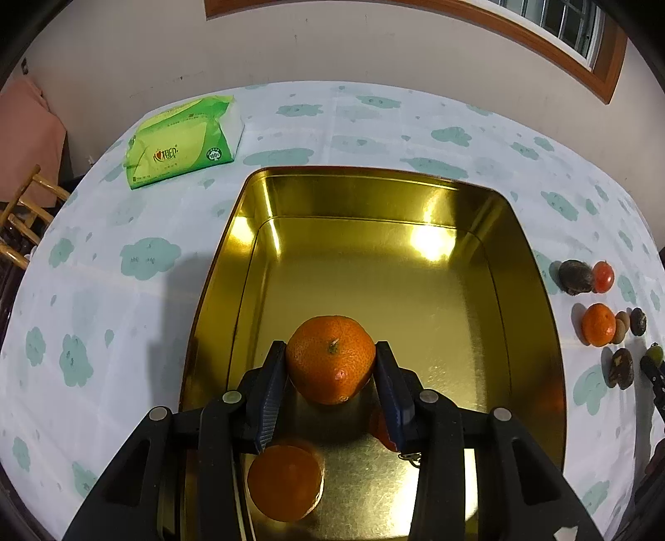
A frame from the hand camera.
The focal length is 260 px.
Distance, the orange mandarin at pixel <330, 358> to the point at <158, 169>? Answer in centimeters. 25.6 cm
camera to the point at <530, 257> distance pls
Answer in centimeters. 11.7 cm
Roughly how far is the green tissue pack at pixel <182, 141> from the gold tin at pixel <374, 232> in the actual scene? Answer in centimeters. 20.1 cm
